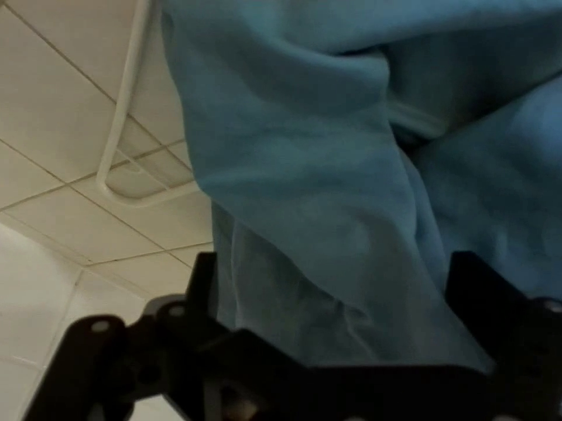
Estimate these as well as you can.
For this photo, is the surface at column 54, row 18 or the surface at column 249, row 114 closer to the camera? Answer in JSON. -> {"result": "surface at column 249, row 114"}
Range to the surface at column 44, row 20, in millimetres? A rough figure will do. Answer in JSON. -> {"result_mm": 206}
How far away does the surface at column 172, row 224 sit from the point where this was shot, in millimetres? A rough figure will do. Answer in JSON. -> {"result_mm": 357}
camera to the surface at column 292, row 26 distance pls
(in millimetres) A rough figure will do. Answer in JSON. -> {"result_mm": 154}
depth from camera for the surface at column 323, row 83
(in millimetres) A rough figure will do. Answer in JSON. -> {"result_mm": 156}
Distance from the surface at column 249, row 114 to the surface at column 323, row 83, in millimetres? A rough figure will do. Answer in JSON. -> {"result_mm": 30}
